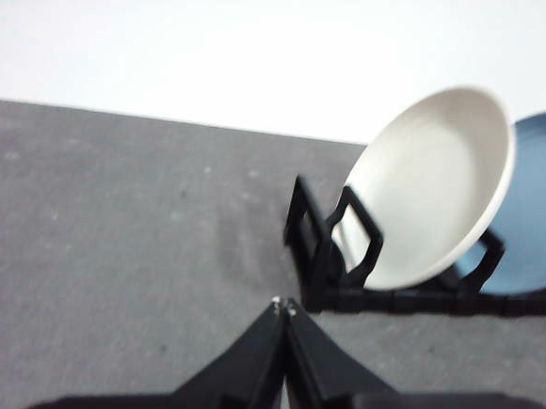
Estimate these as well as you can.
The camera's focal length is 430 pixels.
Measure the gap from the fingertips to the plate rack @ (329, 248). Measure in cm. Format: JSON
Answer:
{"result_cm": 21.6}
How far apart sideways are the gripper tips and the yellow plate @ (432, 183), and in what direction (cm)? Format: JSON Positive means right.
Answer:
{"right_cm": 13.9}
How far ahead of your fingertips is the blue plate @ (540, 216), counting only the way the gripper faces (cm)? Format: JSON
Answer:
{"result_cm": 27.9}
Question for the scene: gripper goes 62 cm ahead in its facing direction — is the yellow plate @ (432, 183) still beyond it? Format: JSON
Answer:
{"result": false}
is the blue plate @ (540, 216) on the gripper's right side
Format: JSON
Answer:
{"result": true}
